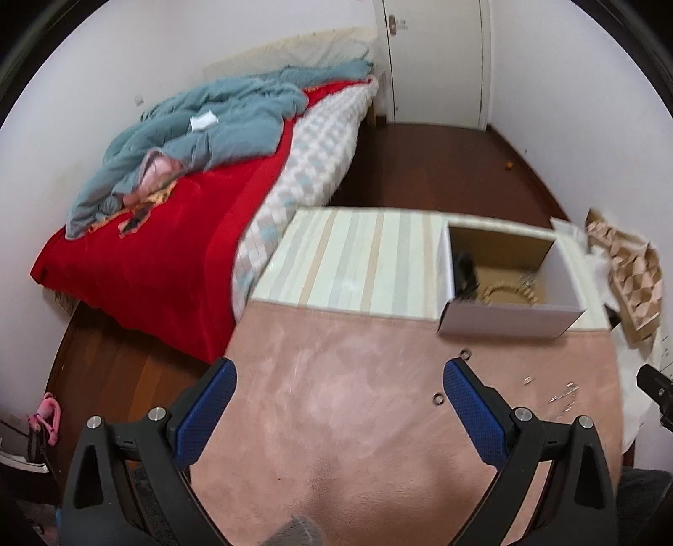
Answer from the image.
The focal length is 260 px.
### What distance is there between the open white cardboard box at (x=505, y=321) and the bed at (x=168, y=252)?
~51.2cm

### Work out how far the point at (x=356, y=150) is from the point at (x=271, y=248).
~151.4cm

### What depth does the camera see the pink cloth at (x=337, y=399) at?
~25.8cm

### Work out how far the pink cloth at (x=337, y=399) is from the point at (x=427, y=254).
~24.1cm

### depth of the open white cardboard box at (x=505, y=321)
~24.0cm

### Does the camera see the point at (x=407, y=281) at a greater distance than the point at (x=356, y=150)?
no

